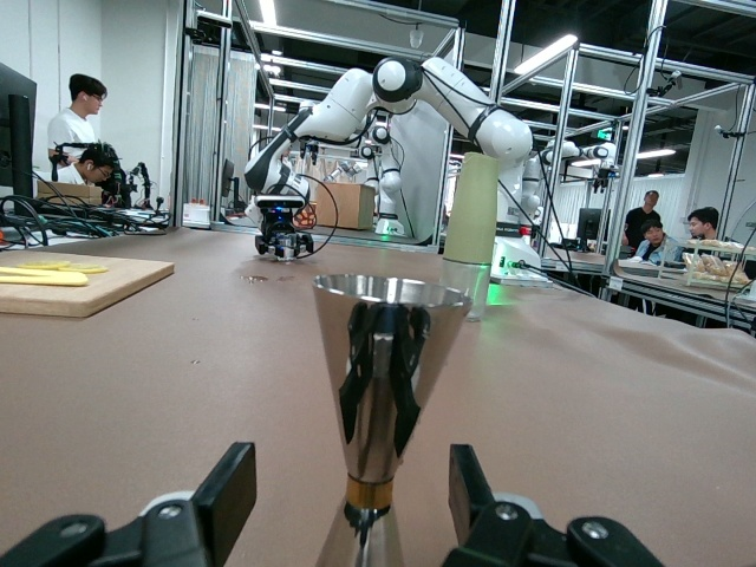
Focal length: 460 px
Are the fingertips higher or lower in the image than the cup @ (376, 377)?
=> Lower
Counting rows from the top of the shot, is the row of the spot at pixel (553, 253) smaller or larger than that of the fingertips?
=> Smaller
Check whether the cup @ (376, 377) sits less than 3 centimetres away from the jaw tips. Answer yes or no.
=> No
